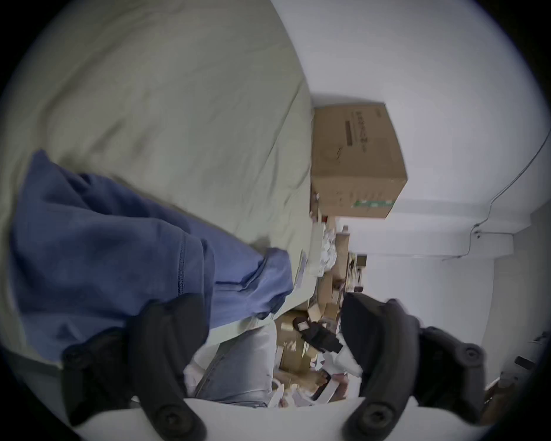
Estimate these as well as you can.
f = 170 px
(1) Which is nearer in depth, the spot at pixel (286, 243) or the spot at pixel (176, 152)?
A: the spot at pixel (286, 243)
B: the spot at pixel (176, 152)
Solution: B
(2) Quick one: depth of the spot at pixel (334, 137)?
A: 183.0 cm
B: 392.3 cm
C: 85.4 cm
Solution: C
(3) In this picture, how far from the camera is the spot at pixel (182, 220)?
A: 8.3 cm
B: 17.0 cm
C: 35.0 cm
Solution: B
